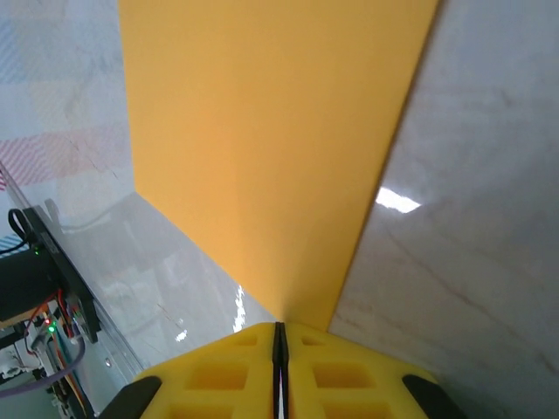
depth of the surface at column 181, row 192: 11.3 centimetres
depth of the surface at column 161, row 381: 6.2 centimetres
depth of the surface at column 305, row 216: 7.3 centimetres
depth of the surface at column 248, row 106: 7.5 centimetres
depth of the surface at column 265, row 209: 8.2 centimetres
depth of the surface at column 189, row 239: 11.9 centimetres
